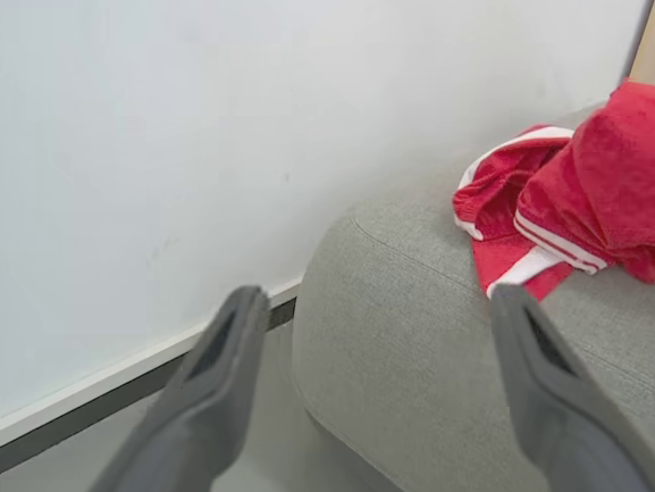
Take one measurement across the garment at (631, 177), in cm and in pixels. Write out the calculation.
Physical size ≈ 13.9 cm
Edges: (627, 269), (636, 82)
Size in the image = √((636 - 627)² + (269 - 82)²) = 187 px
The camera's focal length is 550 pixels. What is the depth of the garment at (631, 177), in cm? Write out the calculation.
Depth = focal length × physical size / size in the image = 550 × 13.9 / 187 = 40.9 cm
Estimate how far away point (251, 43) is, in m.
0.621
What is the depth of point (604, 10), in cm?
127.8
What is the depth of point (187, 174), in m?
0.633
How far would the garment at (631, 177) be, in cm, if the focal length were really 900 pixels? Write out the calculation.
Depth = focal length × physical size / size in the image = 900 × 13.9 / 187 = 66.9 cm
